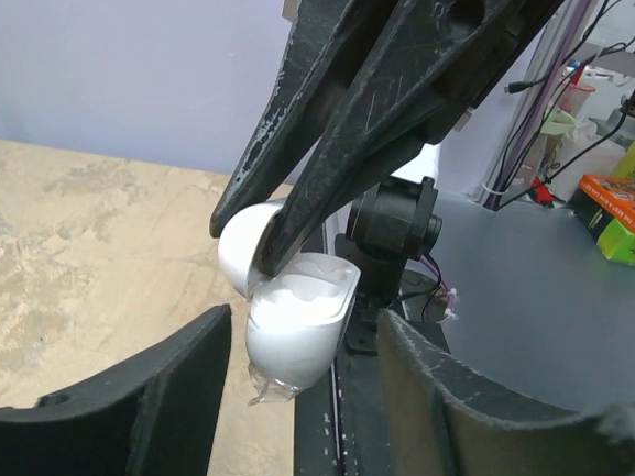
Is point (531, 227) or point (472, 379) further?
point (531, 227)

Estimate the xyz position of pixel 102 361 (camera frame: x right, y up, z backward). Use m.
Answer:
(-0.187, -0.107, -0.372)

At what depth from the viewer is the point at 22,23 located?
1.966 ft

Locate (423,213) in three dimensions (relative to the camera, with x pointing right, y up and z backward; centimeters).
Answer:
(9.7, 2.2, -39.4)

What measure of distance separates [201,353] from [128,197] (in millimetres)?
527

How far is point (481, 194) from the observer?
2.439ft

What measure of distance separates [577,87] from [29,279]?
2.821 ft

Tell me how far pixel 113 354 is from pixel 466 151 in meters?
0.599

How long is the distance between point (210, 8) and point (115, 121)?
23.3cm

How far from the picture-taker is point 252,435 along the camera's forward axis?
1.120 feet

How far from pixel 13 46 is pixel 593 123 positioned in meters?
0.943

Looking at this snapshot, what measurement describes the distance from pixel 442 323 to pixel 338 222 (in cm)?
21.7

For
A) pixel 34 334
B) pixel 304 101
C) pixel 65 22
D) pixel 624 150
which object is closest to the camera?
pixel 304 101

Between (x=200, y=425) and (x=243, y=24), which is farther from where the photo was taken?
(x=243, y=24)

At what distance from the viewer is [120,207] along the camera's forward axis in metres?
0.560

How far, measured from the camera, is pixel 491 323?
494 millimetres

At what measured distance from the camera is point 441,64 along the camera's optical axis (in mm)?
101

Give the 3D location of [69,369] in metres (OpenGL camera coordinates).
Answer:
(-0.208, -0.111, -0.359)

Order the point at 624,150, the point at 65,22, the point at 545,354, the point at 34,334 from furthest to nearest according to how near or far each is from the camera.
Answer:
the point at 624,150
the point at 65,22
the point at 545,354
the point at 34,334

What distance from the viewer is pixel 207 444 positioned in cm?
11.7

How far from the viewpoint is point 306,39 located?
0.106 meters

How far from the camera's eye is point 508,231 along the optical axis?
2.248 ft

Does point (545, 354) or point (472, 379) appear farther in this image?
point (545, 354)
